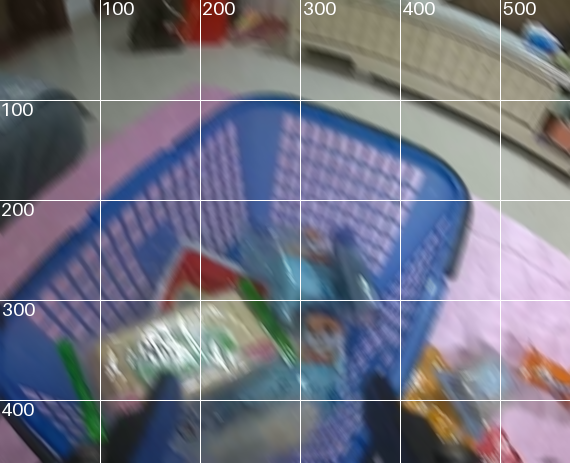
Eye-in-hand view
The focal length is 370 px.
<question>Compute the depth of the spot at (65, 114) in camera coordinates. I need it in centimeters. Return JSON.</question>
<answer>{"answer_cm": 55.7}</answer>
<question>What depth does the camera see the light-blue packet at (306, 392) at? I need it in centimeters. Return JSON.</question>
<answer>{"answer_cm": 20.2}</answer>
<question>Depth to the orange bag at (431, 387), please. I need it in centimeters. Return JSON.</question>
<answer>{"answer_cm": 23.5}</answer>
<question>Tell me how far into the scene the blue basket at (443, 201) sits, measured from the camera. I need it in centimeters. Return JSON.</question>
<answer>{"answer_cm": 21.3}</answer>
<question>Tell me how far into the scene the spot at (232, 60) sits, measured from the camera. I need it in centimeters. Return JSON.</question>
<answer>{"answer_cm": 148.1}</answer>
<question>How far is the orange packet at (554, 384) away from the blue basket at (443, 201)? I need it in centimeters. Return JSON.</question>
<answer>{"answer_cm": 18.4}</answer>
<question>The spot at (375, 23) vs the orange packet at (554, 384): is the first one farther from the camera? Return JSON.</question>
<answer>{"answer": true}</answer>
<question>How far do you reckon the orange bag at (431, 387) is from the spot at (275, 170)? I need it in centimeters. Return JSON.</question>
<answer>{"answer_cm": 20.4}</answer>
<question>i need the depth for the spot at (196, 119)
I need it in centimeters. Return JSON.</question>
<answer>{"answer_cm": 44.4}</answer>
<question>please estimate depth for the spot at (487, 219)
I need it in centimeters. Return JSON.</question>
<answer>{"answer_cm": 36.4}</answer>
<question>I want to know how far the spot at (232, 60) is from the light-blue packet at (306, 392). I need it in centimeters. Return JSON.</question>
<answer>{"answer_cm": 155.6}</answer>
